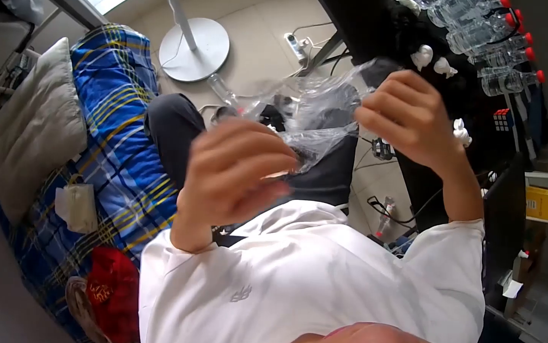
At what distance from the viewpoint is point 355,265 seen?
377 mm

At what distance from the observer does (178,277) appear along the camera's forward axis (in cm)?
27.9

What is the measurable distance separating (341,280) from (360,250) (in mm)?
114

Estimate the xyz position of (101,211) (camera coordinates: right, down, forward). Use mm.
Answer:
(-533, 121, 573)

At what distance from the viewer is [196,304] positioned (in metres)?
0.27

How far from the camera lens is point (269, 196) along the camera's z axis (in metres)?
0.20

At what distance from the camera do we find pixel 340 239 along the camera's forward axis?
18.45 inches

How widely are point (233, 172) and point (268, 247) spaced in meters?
0.32

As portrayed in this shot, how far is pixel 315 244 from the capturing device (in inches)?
18.15

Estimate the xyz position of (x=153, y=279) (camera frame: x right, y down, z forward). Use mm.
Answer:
(-191, 168, 305)

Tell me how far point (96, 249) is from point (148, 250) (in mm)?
410

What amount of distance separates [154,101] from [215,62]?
0.64 metres

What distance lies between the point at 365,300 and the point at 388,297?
0.113 feet

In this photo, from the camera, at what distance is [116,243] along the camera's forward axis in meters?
0.57

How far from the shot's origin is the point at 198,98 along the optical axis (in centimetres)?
104.1

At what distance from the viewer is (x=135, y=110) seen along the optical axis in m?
0.55

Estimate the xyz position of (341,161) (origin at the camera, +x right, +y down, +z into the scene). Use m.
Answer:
(0.177, -0.027, 0.598)
